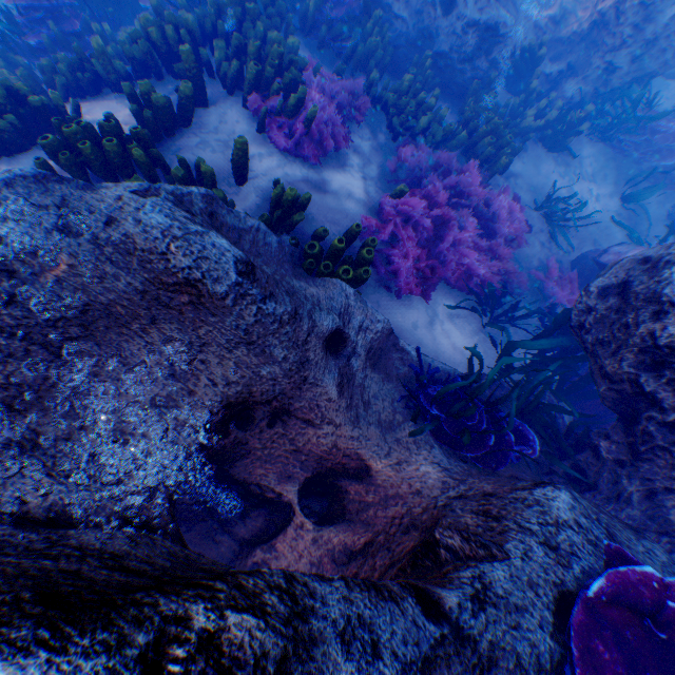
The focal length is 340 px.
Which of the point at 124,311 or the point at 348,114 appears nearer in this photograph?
the point at 124,311

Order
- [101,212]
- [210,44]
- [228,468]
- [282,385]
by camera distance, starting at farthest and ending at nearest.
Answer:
[210,44], [228,468], [282,385], [101,212]

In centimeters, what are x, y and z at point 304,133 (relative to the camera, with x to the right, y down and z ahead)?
(-48, -293, 484)

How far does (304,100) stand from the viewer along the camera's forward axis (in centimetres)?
475

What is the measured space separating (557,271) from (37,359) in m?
8.33

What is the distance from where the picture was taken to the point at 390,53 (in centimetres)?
682

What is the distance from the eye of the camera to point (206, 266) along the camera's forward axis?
2.29 metres

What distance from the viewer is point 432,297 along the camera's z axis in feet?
17.1

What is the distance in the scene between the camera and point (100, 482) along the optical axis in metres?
1.90

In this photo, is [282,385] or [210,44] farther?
[210,44]

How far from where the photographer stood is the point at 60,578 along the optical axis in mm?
1158

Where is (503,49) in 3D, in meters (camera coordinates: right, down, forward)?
(3.30, -5.74, 6.71)

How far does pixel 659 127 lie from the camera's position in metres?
7.60

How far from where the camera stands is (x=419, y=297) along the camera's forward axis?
501cm

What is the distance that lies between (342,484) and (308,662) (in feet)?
6.79

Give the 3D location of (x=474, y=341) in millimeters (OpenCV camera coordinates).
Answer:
(2147, 58, 5305)

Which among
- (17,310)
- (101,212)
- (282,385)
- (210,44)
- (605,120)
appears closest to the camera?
(17,310)

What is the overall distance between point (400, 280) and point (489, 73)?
5810 millimetres

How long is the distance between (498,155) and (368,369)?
5.45m

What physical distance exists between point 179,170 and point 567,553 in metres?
4.71

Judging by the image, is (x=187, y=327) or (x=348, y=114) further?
(x=348, y=114)

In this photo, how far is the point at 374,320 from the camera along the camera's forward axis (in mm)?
3773

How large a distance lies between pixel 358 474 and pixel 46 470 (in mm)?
2377
